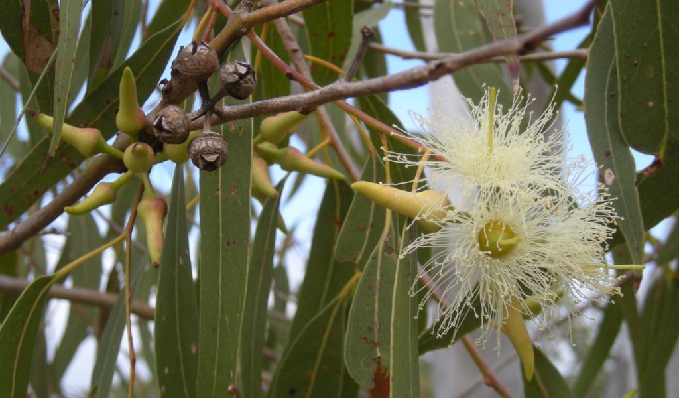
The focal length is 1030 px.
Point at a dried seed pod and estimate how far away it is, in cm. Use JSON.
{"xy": [196, 61], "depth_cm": 19.3}
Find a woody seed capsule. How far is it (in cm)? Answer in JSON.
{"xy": [208, 150], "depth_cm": 18.7}
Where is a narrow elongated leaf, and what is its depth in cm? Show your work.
Position in the image: (223, 258)
Opposite edges: (213, 394), (239, 44)
Apparent size = sqrt((239 - 213)^2 + (394 - 44)^2) = 351 px
Actual size: about 7.1 cm
Distance = focal length * actual size / apparent size = 1030 * 7.1 / 351 = 20.8 cm
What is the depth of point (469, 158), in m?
0.214
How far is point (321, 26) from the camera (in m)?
0.272
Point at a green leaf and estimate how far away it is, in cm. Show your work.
Position in the image: (611, 137)
Opposite edges: (605, 10), (633, 261)
Apparent size = sqrt((633 - 605)^2 + (261 - 10)^2) = 253 px
Actual size: about 5.3 cm
Distance = focal length * actual size / apparent size = 1030 * 5.3 / 253 = 21.6 cm
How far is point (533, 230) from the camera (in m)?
0.211
